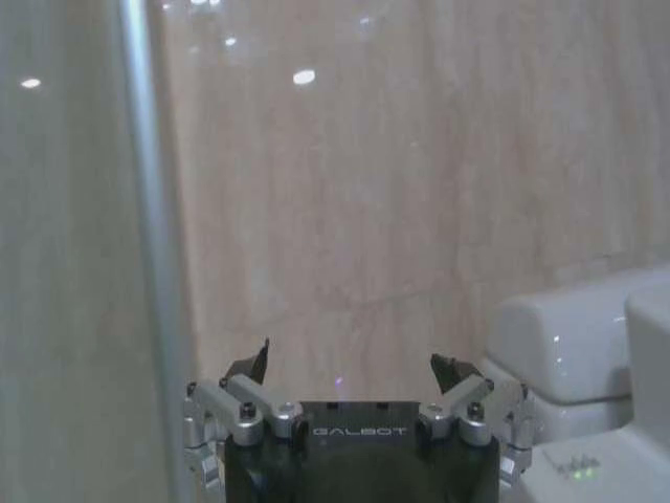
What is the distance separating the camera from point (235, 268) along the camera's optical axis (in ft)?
2.203

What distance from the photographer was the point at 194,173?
2.192 ft

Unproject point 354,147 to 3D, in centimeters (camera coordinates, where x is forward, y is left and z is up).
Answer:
(69.3, -3.6, 16.9)

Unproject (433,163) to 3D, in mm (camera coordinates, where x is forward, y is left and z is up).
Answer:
(708, -204, 147)

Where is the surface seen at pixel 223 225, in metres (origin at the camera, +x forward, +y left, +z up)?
(0.671, 0.223, 0.047)

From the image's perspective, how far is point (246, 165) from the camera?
67.4 centimetres

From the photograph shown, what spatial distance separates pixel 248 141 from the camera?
675 millimetres

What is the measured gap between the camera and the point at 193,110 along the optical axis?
670mm

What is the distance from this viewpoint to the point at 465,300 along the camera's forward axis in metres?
0.714

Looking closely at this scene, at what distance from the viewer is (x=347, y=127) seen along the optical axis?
2.271ft

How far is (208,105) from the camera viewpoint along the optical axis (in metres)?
0.671

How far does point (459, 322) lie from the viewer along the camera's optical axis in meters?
0.712
